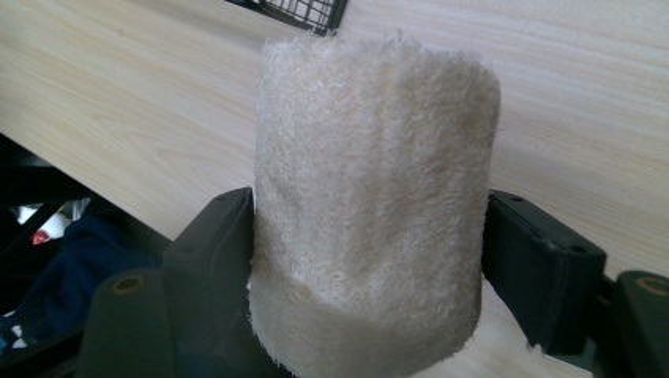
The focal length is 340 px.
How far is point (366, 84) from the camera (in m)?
0.063
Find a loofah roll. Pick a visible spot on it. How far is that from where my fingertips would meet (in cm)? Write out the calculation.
Where the fingertips would meet: at (361, 208), depth ~ 11.2 cm
Loofah roll: at (379, 107), depth ~ 6.4 cm
Forward = object depth - fingertip depth = 6.4 - 11.2 = -4.8 cm
Right of the fingertips ~ 0.0 cm
Down from the fingertips ~ -2.2 cm
Total distance = sqrt(forward**2 + right**2 + down**2) = sqrt((-4.8)**2 + 0.0**2 + (-2.2)**2) = 5.3 cm
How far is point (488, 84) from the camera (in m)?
0.070
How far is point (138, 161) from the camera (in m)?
0.294
